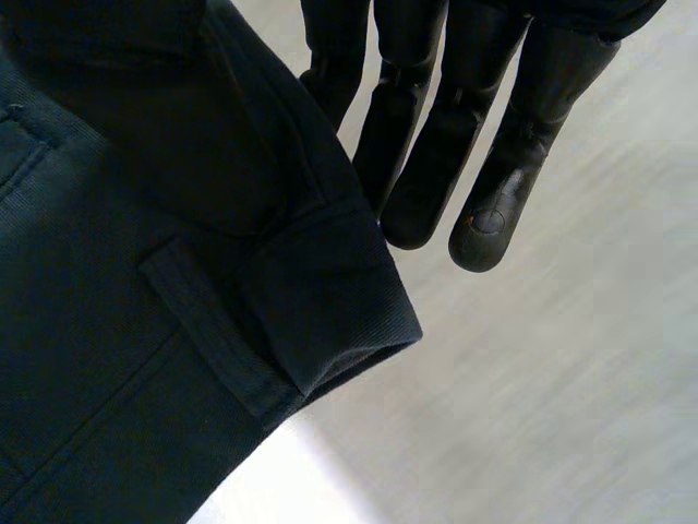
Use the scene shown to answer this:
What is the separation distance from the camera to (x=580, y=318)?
1.639ft

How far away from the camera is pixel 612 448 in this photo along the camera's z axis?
482mm

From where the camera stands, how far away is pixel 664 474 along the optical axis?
467 millimetres

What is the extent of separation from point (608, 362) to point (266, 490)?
0.409 metres

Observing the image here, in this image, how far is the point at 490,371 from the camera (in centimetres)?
52.4

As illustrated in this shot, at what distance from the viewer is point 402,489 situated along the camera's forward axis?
1.791 feet

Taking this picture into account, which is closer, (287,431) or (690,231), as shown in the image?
(690,231)

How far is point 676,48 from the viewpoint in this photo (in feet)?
1.596

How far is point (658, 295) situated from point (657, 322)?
31 millimetres

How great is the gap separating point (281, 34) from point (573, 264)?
514 mm

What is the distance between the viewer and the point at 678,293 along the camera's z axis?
0.473 meters

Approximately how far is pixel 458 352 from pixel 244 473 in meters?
0.284

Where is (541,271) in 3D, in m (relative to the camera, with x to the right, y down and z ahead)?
(0.236, 0.015, 0.515)

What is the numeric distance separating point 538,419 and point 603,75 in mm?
416

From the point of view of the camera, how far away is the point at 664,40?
0.491 metres

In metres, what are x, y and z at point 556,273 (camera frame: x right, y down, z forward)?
(0.252, 0.018, 0.510)

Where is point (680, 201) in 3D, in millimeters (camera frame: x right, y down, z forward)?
(376, -64, 477)

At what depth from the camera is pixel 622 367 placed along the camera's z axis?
48.4 centimetres

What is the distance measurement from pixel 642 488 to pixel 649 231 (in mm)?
286
